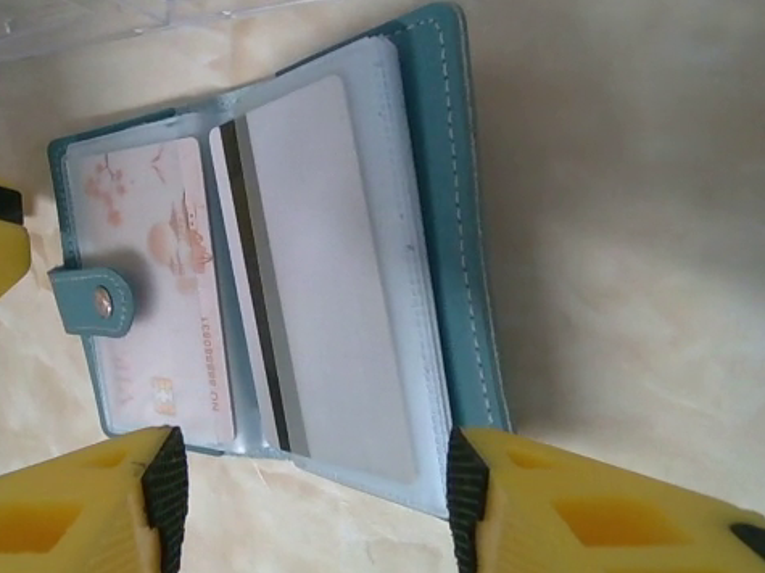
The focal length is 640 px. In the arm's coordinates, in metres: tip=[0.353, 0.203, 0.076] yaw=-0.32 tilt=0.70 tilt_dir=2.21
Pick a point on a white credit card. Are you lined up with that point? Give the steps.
White credit card: pixel (140, 197)
Spot straight below the gripper: (430, 384)
Offset right in the image: about -0.097 m
Offset up in the image: about 0.035 m
Image right, in the arm's axes = (cos(yaw), sin(yaw)) = (cos(-0.32), sin(-0.32)) = (0.949, -0.315)
Image up, in the arm's axes = (-sin(yaw), cos(yaw)) = (0.315, 0.949)
Move = offset right * image right + offset up * image up = -0.097 * (0.949, -0.315) + 0.035 * (0.315, 0.949) = (-0.081, 0.064) m
Goal = tip + move = (0.353, 0.203) + (-0.081, 0.064) = (0.272, 0.267) m
Distance to move = sqrt((-0.081)^2 + 0.064^2) = 0.103 m
Lined up (within 0.02 m)? 0.103 >= 0.02, so no
